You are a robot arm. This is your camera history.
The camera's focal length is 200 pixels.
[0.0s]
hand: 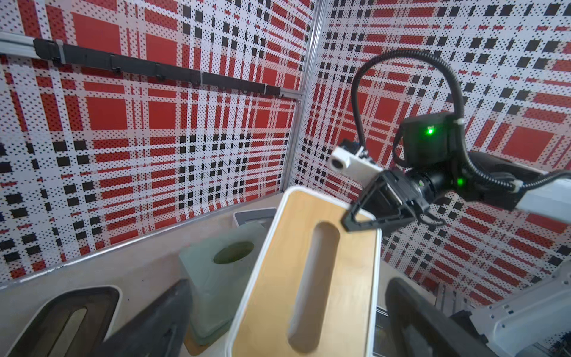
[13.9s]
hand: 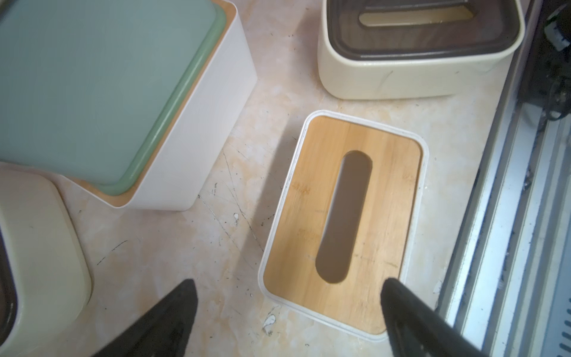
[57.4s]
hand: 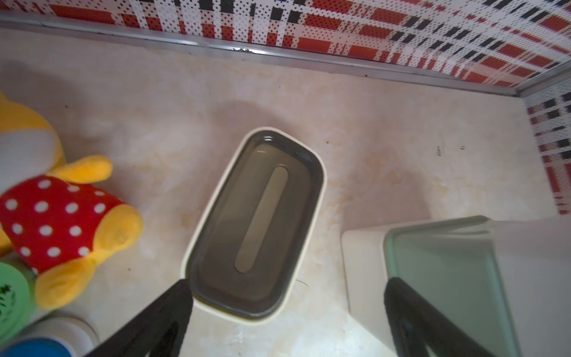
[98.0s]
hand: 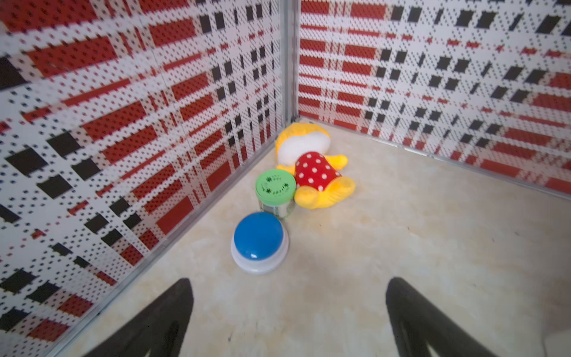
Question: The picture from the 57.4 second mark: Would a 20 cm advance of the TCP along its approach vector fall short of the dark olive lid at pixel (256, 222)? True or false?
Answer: false

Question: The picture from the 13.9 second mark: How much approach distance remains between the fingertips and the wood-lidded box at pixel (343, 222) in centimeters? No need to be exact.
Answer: Moving straight along its axis, the tool tip reaches the level of the wood-lidded box at pixel (343, 222) after 9 cm.

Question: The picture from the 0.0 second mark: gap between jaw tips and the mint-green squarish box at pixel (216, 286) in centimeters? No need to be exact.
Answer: Measured at the fingertips, my distance to the mint-green squarish box at pixel (216, 286) is 26 cm.

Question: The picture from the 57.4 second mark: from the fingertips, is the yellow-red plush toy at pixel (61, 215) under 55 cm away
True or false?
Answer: true

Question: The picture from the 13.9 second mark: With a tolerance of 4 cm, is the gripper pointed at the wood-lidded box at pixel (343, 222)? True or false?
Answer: false

